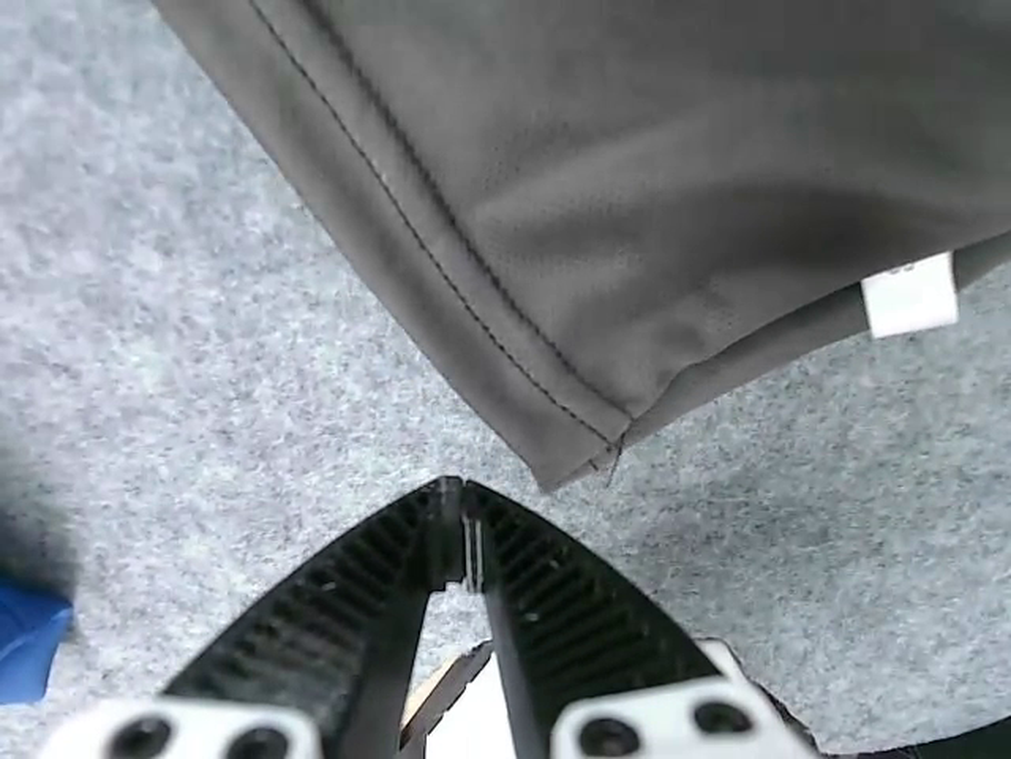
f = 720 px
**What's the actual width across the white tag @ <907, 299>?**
0.017 meters

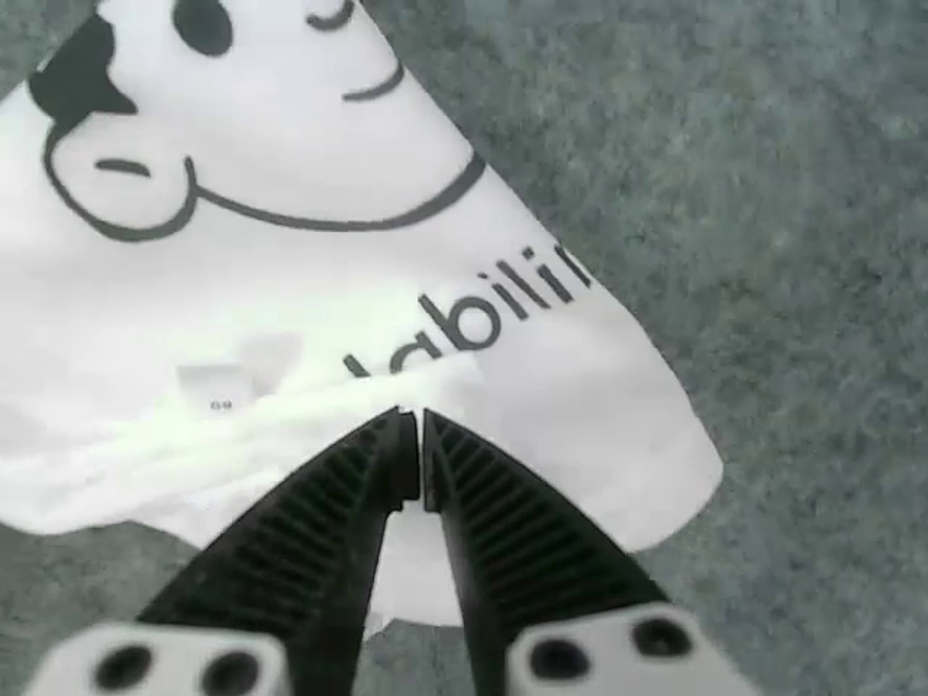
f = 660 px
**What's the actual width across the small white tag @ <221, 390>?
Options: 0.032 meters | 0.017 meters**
0.017 meters

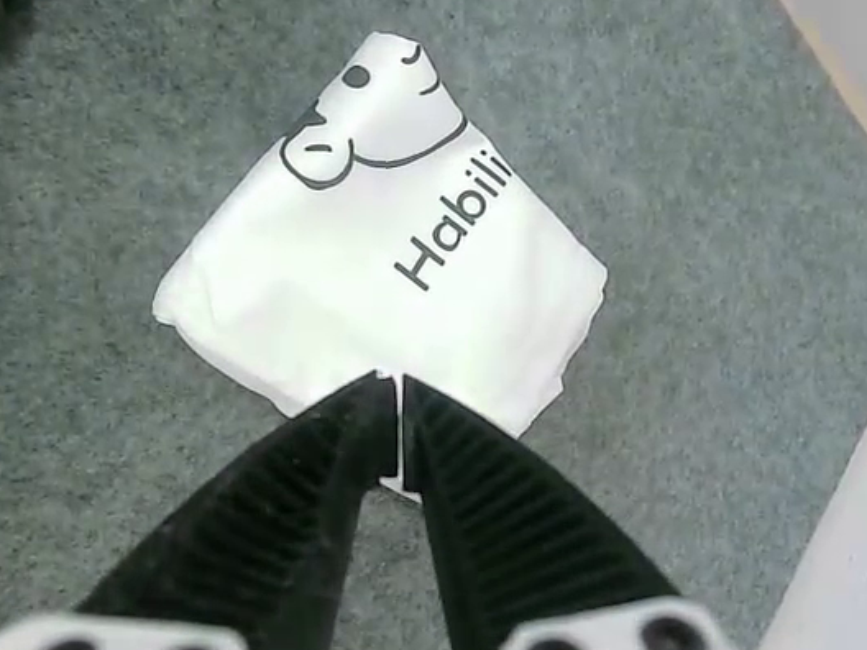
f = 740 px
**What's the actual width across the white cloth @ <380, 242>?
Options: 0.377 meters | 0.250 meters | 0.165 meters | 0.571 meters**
0.165 meters

